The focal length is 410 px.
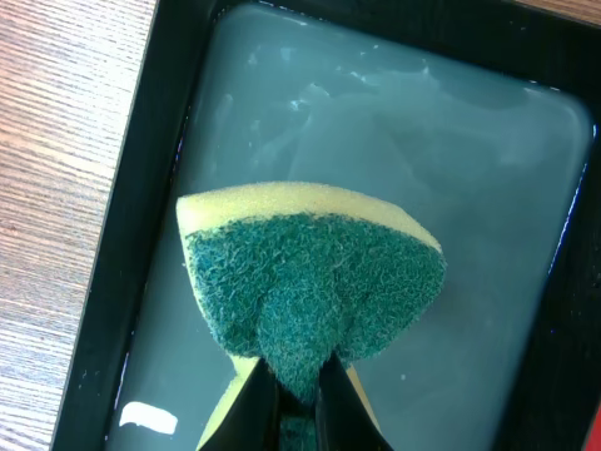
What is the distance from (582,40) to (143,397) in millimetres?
227

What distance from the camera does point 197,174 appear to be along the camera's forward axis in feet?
0.583

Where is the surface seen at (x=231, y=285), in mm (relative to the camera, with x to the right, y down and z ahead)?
(-13, 11, 78)

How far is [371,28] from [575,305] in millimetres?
141

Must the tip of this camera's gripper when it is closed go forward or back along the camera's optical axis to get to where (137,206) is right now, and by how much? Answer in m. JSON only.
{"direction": "forward", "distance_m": 0.060}

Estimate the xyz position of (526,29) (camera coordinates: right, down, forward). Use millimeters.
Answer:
(80, -70, 143)

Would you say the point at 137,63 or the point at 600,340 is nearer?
the point at 600,340

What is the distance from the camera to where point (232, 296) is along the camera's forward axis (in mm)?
79

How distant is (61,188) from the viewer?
182 mm

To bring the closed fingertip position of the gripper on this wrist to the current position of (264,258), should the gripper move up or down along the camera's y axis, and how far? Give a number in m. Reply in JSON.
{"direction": "up", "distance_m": 0.028}

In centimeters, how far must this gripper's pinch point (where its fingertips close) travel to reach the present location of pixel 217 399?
10.8

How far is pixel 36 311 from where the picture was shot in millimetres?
185

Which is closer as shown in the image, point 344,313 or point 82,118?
point 344,313

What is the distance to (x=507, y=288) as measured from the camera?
0.180 metres

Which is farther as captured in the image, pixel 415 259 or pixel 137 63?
pixel 137 63

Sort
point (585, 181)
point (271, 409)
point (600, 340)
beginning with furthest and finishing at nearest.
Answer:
1. point (585, 181)
2. point (600, 340)
3. point (271, 409)

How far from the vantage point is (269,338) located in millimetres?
80

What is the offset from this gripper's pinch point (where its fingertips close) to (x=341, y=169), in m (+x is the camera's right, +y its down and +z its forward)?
(0.018, -0.058, 0.083)

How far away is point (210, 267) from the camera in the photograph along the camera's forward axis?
7.7 cm

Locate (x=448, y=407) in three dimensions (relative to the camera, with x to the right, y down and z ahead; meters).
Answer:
(0.068, 0.083, 0.184)

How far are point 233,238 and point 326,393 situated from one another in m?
0.032

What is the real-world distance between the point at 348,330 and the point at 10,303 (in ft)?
0.577

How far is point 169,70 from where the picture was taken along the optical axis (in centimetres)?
15.1

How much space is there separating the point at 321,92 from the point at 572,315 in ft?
0.455

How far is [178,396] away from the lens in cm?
18.5

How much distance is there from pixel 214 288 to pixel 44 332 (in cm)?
15.3

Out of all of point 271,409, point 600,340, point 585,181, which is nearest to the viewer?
point 271,409
